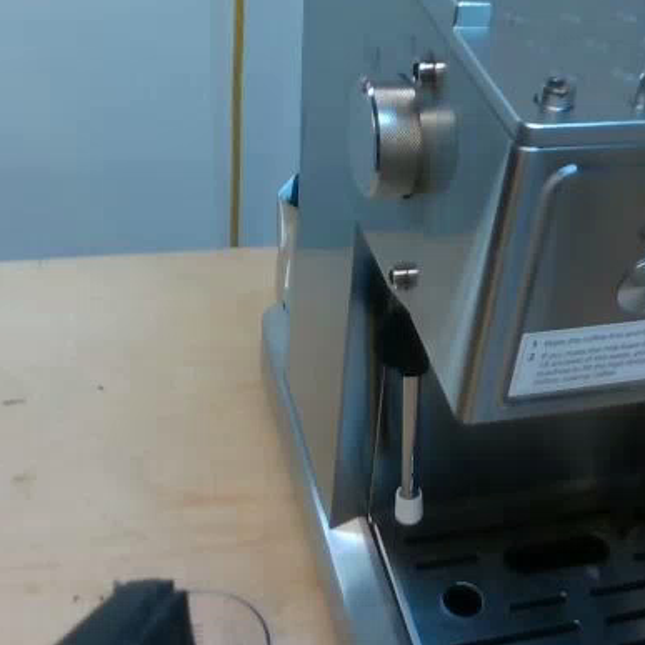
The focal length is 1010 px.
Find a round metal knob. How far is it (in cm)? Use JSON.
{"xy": [384, 114], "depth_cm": 31.5}
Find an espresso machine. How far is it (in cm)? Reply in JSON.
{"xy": [605, 235], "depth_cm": 26.9}
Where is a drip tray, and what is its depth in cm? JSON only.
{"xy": [532, 600], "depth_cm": 47.3}
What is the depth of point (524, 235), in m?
0.263
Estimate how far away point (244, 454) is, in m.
0.592
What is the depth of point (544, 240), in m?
0.264
